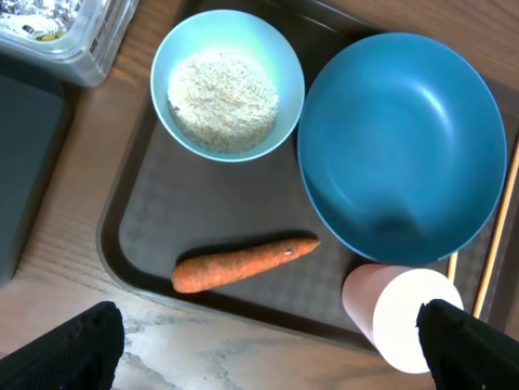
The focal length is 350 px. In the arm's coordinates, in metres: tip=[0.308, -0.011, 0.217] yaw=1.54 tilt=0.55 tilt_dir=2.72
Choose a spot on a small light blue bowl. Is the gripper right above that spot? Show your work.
Small light blue bowl: at (230, 30)
Where the gripper would land: (210, 244)
Error right in the picture ≈ 0.011 m
Error up in the picture ≈ 0.177 m
Picture right, in the arm's axes = (cos(yaw), sin(yaw)) = (cos(1.54), sin(1.54)) = (0.031, 1.000)
Picture up, in the arm's axes = (-sin(yaw), cos(yaw)) = (-1.000, 0.031)
Move = error right × picture right + error up × picture up = 0.011 × (0.031, 1.000) + 0.177 × (-1.000, 0.031) = (-0.177, 0.016) m
Target = tip + move = (0.308, -0.011) + (-0.177, 0.016) = (0.131, 0.005) m
Length of the move = √((-0.177)² + 0.016²) = 0.178 m
Lined up (within 0.02 m)? 0.178 ≥ 0.02, so no
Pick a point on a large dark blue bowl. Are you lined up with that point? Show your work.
Large dark blue bowl: at (401, 137)
Where the gripper would land: (210, 244)
Error right in the picture ≈ 0.186 m
Error up in the picture ≈ 0.106 m
Picture right, in the arm's axes = (cos(yaw), sin(yaw)) = (cos(1.54), sin(1.54)) = (0.031, 1.000)
Picture up, in the arm's axes = (-sin(yaw), cos(yaw)) = (-1.000, 0.031)
Move = error right × picture right + error up × picture up = 0.186 × (0.031, 1.000) + 0.106 × (-1.000, 0.031) = (-0.100, 0.189) m
Target = tip + move = (0.308, -0.011) + (-0.100, 0.189) = (0.208, 0.178) m
Length of the move = √((-0.100)² + 0.189²) = 0.214 m
Lined up (within 0.02 m)? 0.214 ≥ 0.02, so no
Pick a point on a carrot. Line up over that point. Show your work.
Carrot: at (204, 272)
Where the gripper would land: (210, 244)
Error right in the picture ≈ -0.005 m
Error up in the picture ≈ -0.020 m
Picture right, in the arm's axes = (cos(yaw), sin(yaw)) = (cos(1.54), sin(1.54)) = (0.031, 1.000)
Picture up, in the arm's axes = (-sin(yaw), cos(yaw)) = (-1.000, 0.031)
Move = error right × picture right + error up × picture up = -0.005 × (0.031, 1.000) + (-0.020) × (-1.000, 0.031) = (0.020, -0.006) m
Target = tip + move = (0.308, -0.011) + (0.020, -0.006) = (0.328, -0.017) m
Length of the move = √(0.020² + (-0.006)²) = 0.021 m
Lined up to begin with (within 0.02 m)? 0.021 ≥ 0.02, so no
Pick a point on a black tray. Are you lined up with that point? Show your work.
Black tray: at (193, 204)
Where the gripper would land: (210, 244)
Error right in the picture ≈ -0.016 m
Error up in the picture ≈ 0.036 m
Picture right, in the arm's axes = (cos(yaw), sin(yaw)) = (cos(1.54), sin(1.54)) = (0.031, 1.000)
Picture up, in the arm's axes = (-sin(yaw), cos(yaw)) = (-1.000, 0.031)
Move = error right × picture right + error up × picture up = -0.016 × (0.031, 1.000) + 0.036 × (-1.000, 0.031) = (-0.036, -0.015) m
Target = tip + move = (0.308, -0.011) + (-0.036, -0.015) = (0.272, -0.026) m
Length of the move = √((-0.036)² + (-0.015)²) = 0.039 m
Lined up (within 0.02 m)? 0.039 ≥ 0.02, so no
